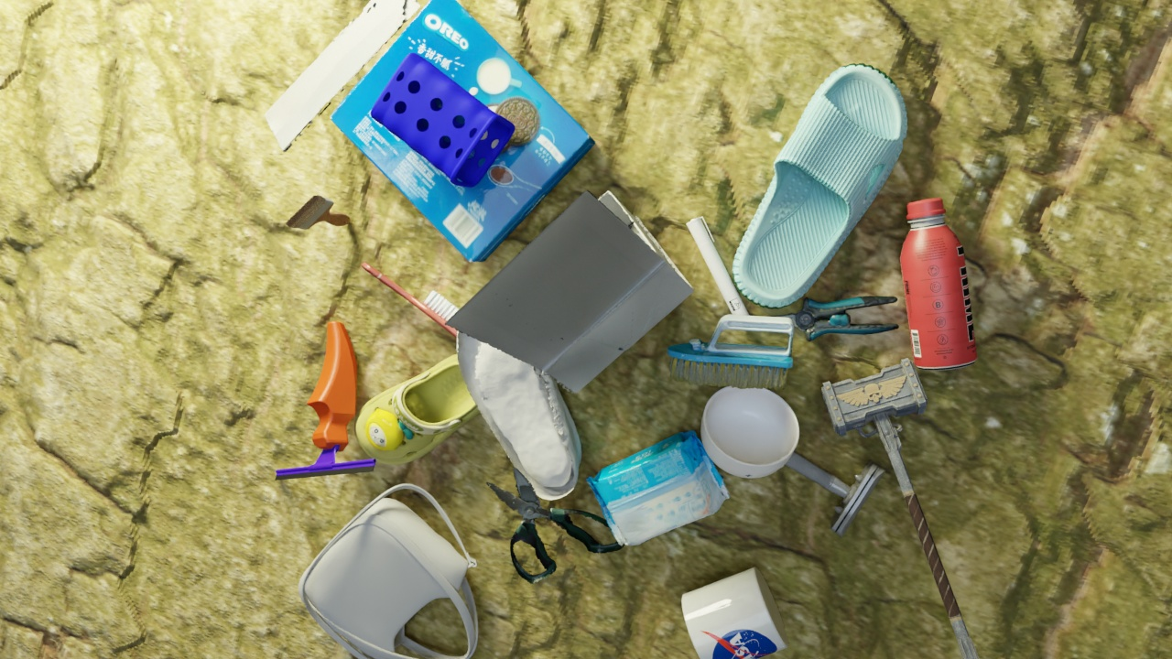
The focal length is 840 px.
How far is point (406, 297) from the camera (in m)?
0.98
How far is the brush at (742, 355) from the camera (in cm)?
92.7
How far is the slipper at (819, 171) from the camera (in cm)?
88.9
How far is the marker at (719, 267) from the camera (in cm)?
93.9
